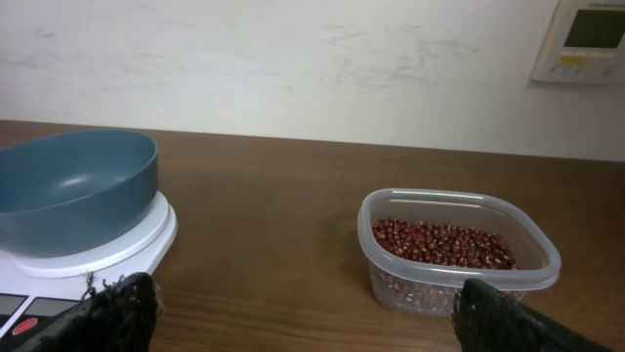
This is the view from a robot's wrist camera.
- the scale at pixel (42,282) lateral offset from the fingertips (centimetres): left 23.6
- the bowl at pixel (79,175) fingertip range (centimetres): 38.7
- the scale at pixel (42,282) along-axis offset from fingertips (centimetres): 13.9
